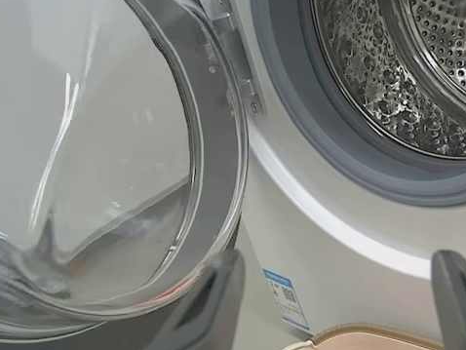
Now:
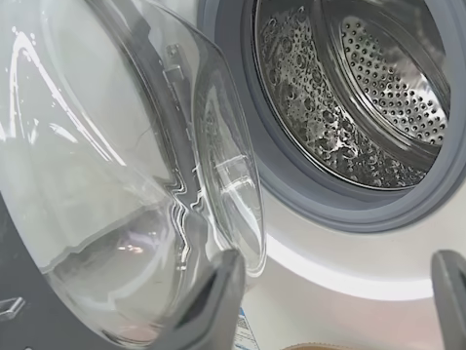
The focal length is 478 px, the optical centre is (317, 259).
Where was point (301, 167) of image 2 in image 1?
[360, 131]
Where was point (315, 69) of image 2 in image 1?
[376, 24]
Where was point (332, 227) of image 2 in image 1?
[393, 199]
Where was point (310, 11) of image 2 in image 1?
out of view
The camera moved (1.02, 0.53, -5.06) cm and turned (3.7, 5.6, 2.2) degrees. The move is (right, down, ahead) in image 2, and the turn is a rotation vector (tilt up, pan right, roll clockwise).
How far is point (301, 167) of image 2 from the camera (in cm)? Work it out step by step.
In image 1: (360, 131)
Lens distortion: small
Corrected for the turn = (360, 131) rotated by (-3.7, -5.6, -2.2) degrees = (309, 163)
Parallax in x = 309 - 301 = 8 px, too small to triangulate
Depth by eye ≈ 59.0 cm
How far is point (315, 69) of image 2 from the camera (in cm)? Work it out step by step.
In image 1: (376, 24)
Lens distortion: small
Corrected for the turn = (376, 24) rotated by (-3.7, -5.6, -2.2) degrees = (320, 61)
Parallax in y = 61 - 69 = -8 px, too small to triangulate
Depth by eye ≈ 86.6 cm
